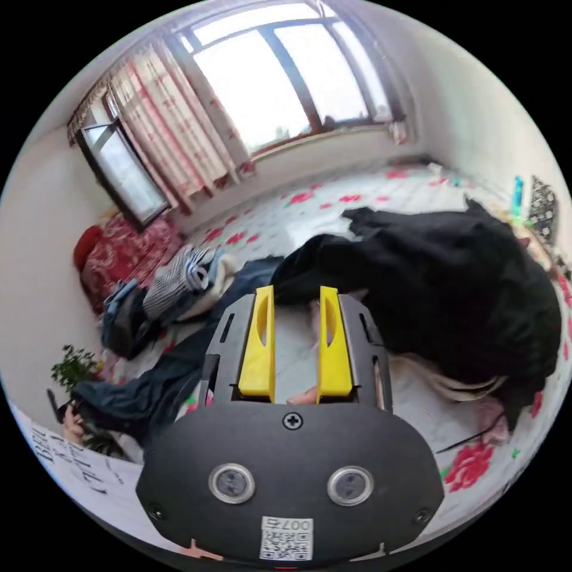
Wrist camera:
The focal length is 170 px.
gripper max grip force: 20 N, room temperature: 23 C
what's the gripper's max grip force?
20 N
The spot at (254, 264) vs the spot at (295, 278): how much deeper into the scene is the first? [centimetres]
19.9 centimetres
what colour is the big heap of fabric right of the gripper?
black
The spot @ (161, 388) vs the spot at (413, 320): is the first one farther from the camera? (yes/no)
Yes
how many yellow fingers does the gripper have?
It has two yellow fingers.
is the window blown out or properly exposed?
mostly blown out
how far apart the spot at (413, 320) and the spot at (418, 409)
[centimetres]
18.1 centimetres
